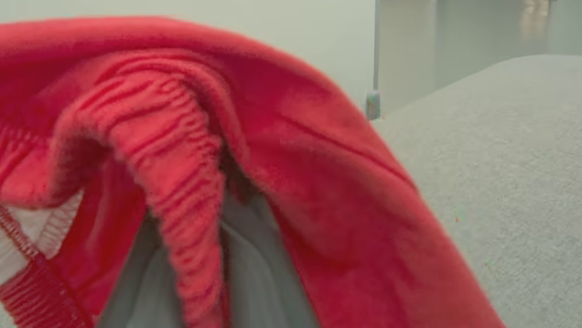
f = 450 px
[request] what is distance of the surface at (453, 60) to the camera
Measure in meters. Digits only.
[reply] 2.259
[request] Which is closer: the surface at (352, 18), the surface at (426, 161)?
[reply] surface at (426, 161)
[request] Out of the surface at (532, 85) and the surface at (361, 85), which one is the farther away?
[reply] surface at (361, 85)
[request] Based on this photo, what's the distance between the surface at (541, 282) and the surface at (453, 60), in meters? Digits only.
[reply] 2.073
[request] What's the range from the camera to the surface at (541, 282), in meters? Digits only.
[reply] 0.351
